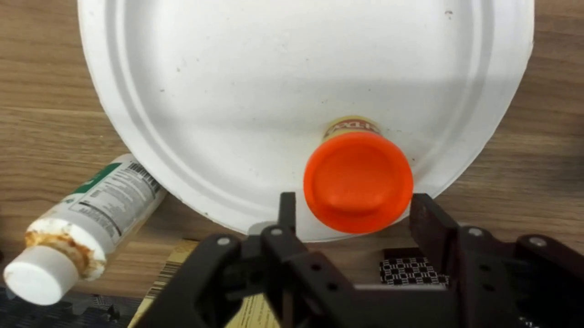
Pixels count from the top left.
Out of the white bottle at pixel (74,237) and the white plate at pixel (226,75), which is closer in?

the white bottle

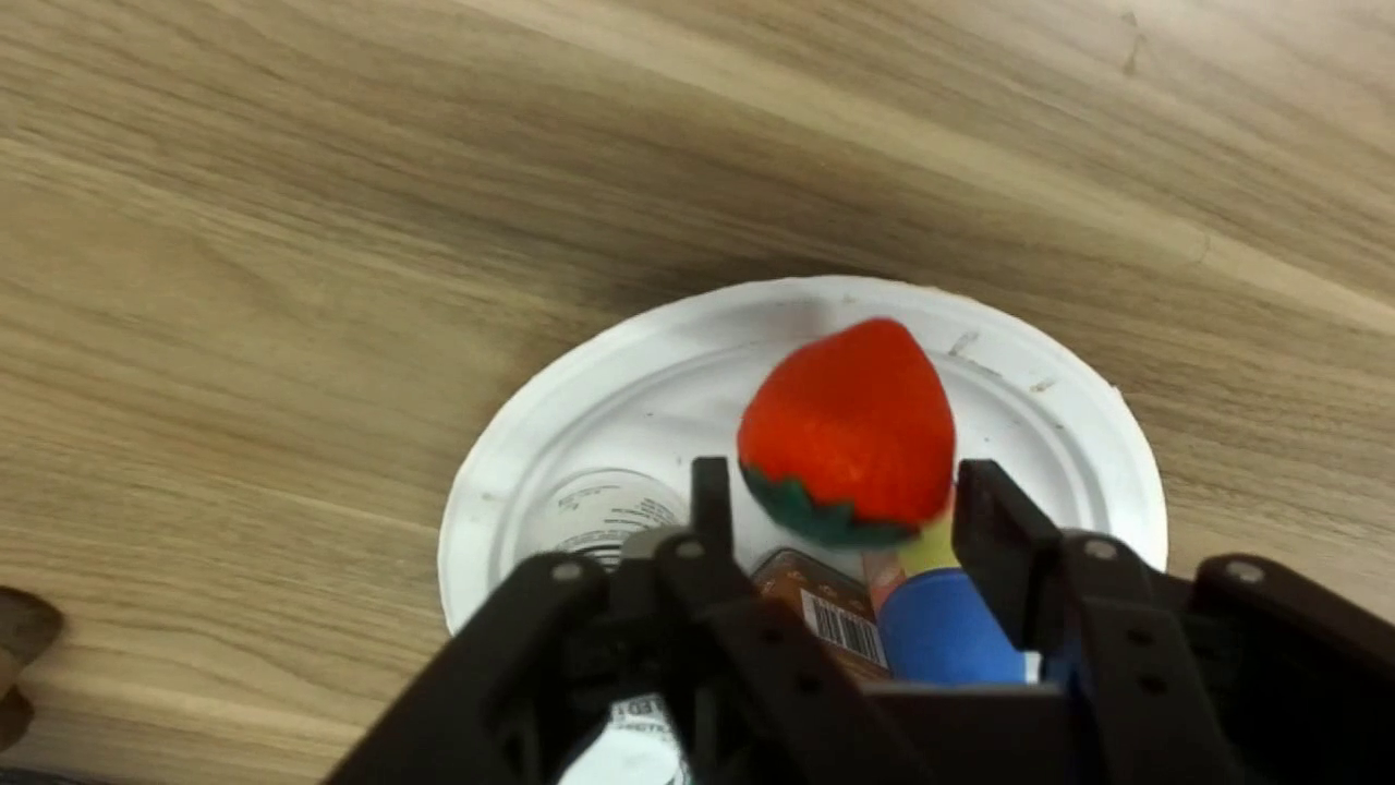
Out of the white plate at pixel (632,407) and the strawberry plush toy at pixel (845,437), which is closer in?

the strawberry plush toy

